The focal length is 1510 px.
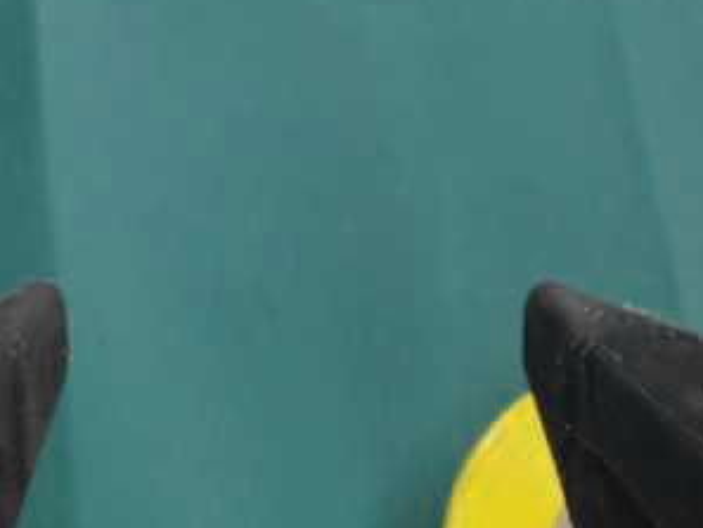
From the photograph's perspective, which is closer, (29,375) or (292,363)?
(29,375)

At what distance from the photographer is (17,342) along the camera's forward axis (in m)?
0.14

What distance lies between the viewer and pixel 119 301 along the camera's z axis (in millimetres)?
307

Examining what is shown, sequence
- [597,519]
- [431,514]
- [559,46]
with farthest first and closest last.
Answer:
[559,46] > [431,514] > [597,519]

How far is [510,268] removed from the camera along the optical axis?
0.31 m

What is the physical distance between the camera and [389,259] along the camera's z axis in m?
0.31

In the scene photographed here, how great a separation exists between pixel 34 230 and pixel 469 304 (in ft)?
0.30

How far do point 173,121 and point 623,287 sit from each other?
0.327 ft

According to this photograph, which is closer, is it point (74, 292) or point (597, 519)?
point (597, 519)

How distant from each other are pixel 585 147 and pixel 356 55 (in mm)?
52

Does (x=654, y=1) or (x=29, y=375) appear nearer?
(x=29, y=375)

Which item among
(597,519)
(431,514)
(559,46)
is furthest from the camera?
(559,46)

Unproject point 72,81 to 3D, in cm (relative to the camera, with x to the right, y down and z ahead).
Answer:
(-6.1, -4.0, 32.6)

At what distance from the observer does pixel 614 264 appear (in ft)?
1.00

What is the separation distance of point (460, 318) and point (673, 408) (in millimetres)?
191

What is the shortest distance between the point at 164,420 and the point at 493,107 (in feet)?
0.31

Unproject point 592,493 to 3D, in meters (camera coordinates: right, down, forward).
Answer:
(0.022, 0.021, 0.137)

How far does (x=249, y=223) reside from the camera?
1.024 feet

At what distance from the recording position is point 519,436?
0.908 ft

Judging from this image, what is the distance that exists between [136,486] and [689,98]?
0.453 ft

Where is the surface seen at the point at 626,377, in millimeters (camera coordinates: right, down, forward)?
(22, 9, 123)

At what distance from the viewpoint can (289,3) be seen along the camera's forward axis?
0.33m

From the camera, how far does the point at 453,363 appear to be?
29.9 centimetres
